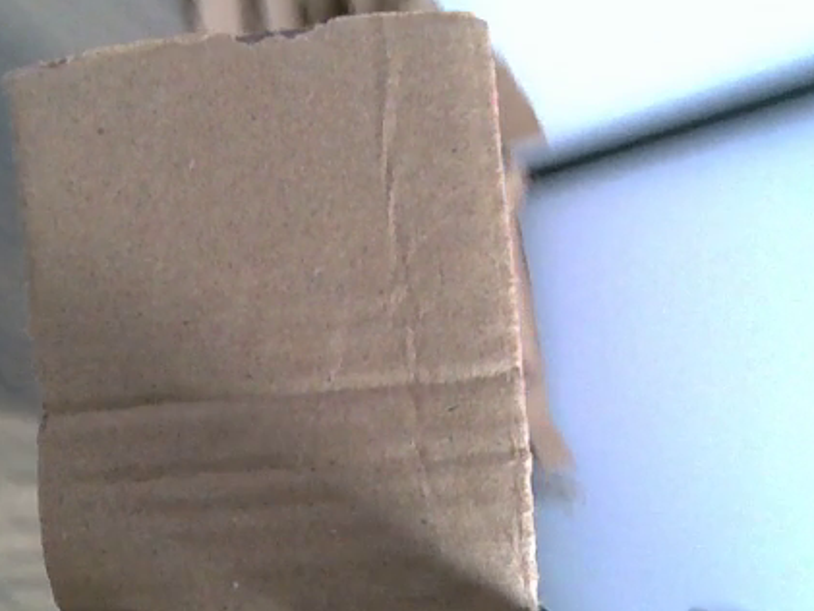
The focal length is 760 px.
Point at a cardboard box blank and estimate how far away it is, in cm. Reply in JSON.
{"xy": [287, 455], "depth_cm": 7.8}
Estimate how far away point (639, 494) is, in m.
0.827
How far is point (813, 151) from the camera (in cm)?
79.1
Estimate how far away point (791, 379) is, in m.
0.771
